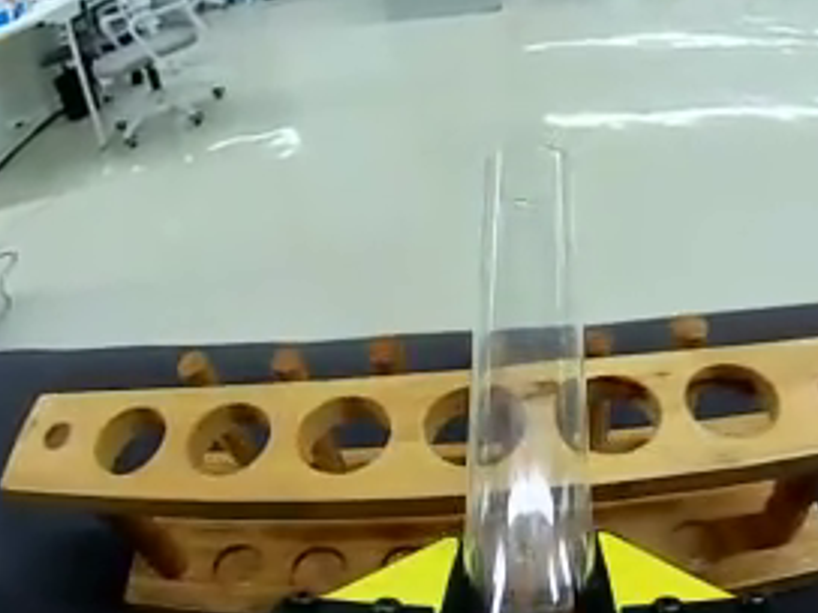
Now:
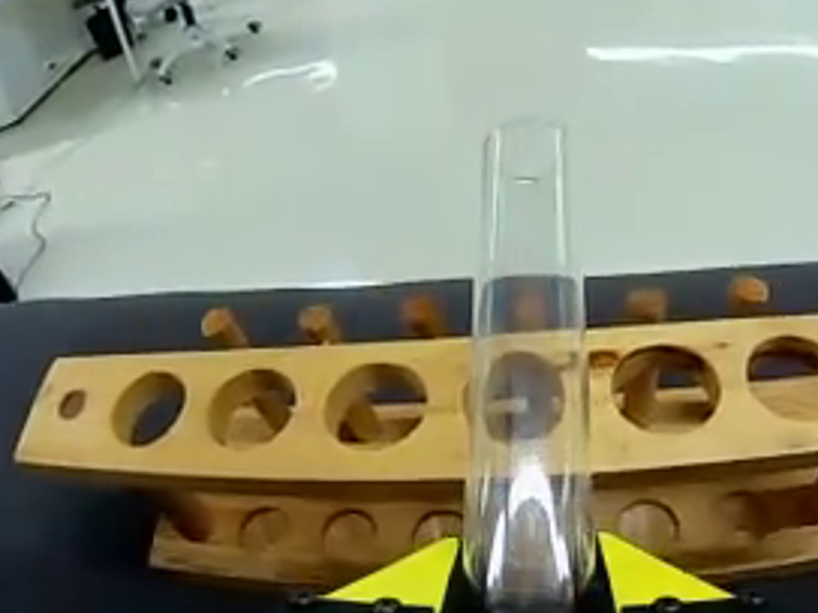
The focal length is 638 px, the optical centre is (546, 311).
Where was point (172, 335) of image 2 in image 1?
[149, 377]
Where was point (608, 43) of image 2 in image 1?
[565, 109]
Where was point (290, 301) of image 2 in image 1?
[256, 351]
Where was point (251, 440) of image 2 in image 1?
[228, 469]
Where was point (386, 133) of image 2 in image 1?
[347, 200]
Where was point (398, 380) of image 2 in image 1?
[365, 413]
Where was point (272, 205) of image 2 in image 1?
[235, 271]
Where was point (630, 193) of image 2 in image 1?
[588, 257]
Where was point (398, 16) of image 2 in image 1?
[359, 83]
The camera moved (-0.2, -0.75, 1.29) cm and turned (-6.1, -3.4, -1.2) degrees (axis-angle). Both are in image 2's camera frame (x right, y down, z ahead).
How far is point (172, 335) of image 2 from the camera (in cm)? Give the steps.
Same point in image 1: (149, 377)
Lens distortion: too large to triangulate
Depth ≈ 24.9 cm
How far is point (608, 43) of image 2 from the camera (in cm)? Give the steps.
Same point in image 1: (565, 109)
Lens distortion: too large to triangulate
Depth ≈ 223.1 cm
